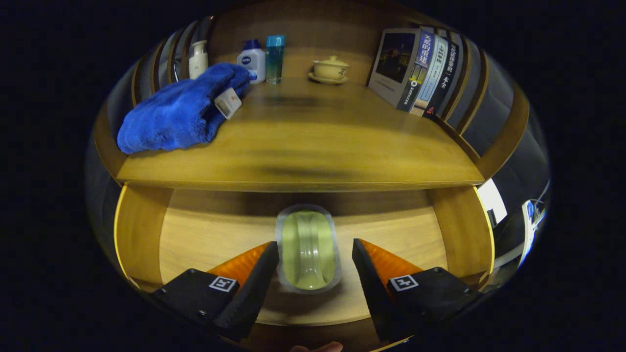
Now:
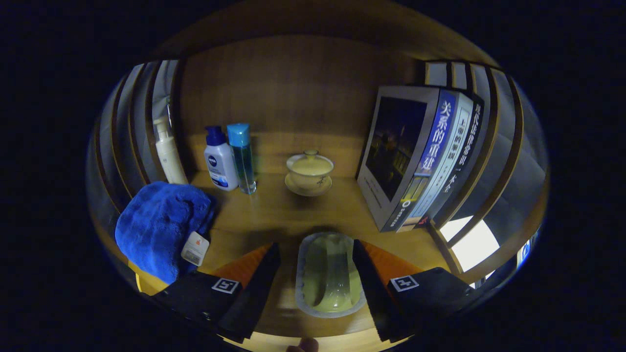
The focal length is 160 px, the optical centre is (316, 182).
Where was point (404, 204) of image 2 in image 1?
[412, 83]
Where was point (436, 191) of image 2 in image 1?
[435, 82]
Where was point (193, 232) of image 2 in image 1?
[231, 89]
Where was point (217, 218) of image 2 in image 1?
[247, 97]
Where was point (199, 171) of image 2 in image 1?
hidden
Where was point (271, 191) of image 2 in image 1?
[295, 85]
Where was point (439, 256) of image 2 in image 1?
[451, 141]
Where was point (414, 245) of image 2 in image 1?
[427, 126]
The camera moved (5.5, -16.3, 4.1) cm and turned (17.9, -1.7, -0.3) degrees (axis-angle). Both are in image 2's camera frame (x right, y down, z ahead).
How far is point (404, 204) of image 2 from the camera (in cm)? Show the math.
In image 1: (412, 83)
Lens distortion: too large to triangulate
Estimated depth ≈ 19.5 cm
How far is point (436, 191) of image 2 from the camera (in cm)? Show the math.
In image 1: (435, 82)
Lens distortion: too large to triangulate
Estimated depth ≈ 18.0 cm
